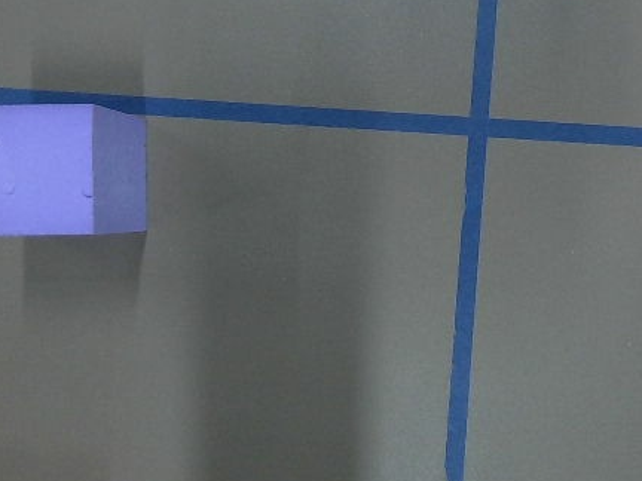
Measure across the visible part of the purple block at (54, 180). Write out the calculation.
Actual size ≈ 6.0 cm
Edges: (54, 104), (54, 235)
Size in the image = 235 - 104 = 131 px
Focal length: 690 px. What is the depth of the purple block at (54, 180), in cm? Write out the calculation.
Depth = focal length · actual size / size in the image = 690 · 6.0 / 131 = 31.6 cm
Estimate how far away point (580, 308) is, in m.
0.366
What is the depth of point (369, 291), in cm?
36.9
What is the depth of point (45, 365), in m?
0.374
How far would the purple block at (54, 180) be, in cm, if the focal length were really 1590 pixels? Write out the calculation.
Depth = focal length · actual size / size in the image = 1590 · 6.0 / 131 = 72.8 cm
